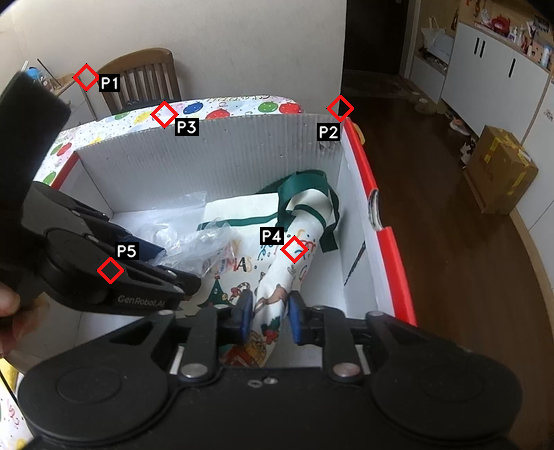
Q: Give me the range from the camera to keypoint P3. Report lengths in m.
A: 0.427 metres from the camera.
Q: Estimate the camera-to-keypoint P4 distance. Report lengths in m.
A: Around 0.151 metres.
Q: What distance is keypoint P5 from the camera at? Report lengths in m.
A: Roughly 0.104 metres.
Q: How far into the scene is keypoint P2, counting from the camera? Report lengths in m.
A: Somewhere near 1.805 metres.
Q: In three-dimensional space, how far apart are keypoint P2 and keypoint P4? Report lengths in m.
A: Roughly 2.010 metres in a straight line.
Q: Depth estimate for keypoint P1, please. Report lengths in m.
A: Close to 0.849 metres.
